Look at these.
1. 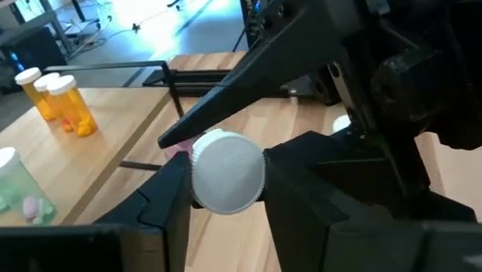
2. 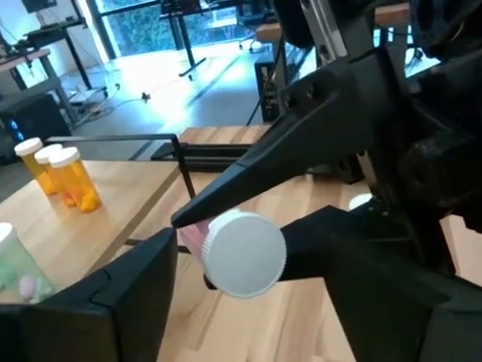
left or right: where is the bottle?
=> Left
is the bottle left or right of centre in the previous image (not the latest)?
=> Left
